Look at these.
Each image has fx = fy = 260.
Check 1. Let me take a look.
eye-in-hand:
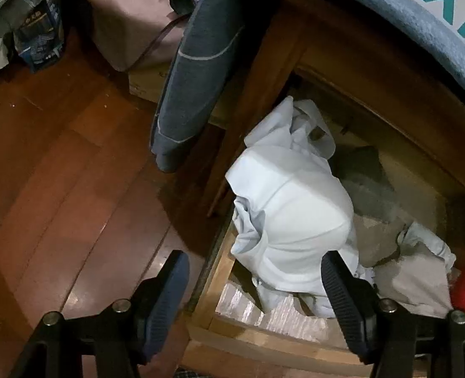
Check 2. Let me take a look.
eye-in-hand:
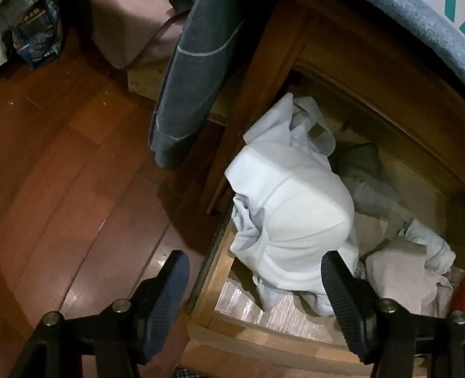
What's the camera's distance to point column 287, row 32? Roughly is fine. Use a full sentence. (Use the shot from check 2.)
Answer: Measured from the camera, point column 287, row 32 is 142 mm away.
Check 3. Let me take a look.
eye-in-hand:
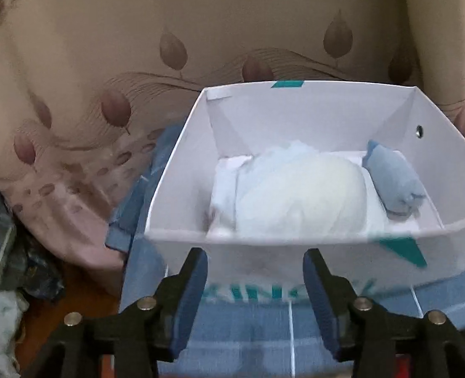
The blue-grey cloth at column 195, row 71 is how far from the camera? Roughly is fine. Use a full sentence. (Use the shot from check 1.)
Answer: The blue-grey cloth at column 195, row 71 appears at a camera distance of 158 mm.
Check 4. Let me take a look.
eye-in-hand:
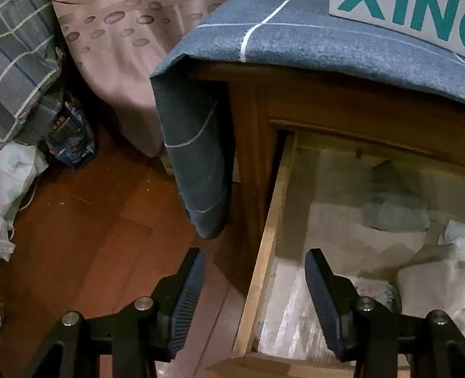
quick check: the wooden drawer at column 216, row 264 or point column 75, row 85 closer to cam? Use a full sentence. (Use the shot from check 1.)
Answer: Weighing the wooden drawer at column 216, row 264 against point column 75, row 85 for camera distance, the nearer is the wooden drawer at column 216, row 264.
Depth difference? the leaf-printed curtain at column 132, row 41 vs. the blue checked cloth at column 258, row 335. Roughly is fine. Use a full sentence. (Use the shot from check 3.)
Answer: The leaf-printed curtain at column 132, row 41 is more remote from the camera than the blue checked cloth at column 258, row 335 by 186 mm.
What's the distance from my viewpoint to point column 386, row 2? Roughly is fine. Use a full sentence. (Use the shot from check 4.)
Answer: The picture puts point column 386, row 2 at a depth of 109 mm.
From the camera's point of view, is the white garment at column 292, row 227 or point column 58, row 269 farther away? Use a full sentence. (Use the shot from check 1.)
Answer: Of point column 58, row 269 and the white garment at column 292, row 227, the more distant from the viewpoint is point column 58, row 269.
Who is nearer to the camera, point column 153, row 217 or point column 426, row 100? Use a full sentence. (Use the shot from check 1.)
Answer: Looking at point column 153, row 217 and point column 426, row 100, the camera sits closer to point column 426, row 100.
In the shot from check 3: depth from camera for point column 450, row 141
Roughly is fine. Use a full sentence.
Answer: Point column 450, row 141 lies at roughly 206 mm from the camera.
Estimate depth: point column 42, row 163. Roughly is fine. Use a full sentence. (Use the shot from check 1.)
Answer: The distance between the lens and point column 42, row 163 is 484 mm.
